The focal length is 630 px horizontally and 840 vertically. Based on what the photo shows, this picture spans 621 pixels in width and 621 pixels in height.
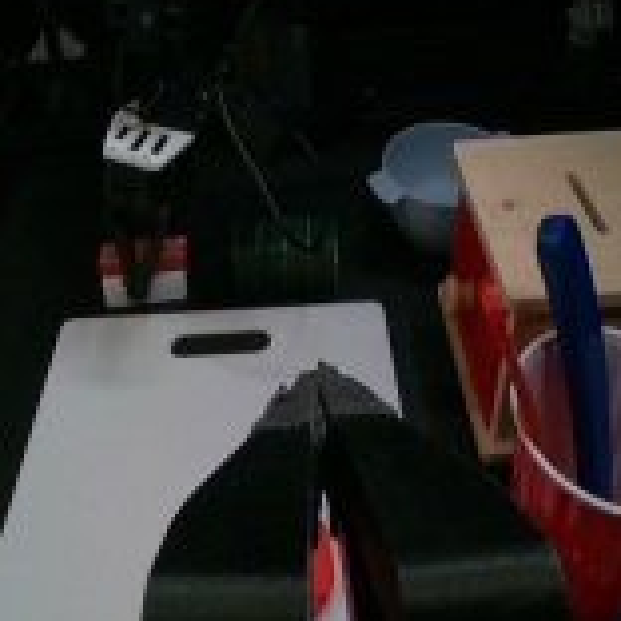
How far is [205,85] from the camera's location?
473 mm

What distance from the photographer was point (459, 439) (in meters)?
0.443

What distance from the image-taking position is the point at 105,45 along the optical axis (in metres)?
0.828

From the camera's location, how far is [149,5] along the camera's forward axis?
0.450m
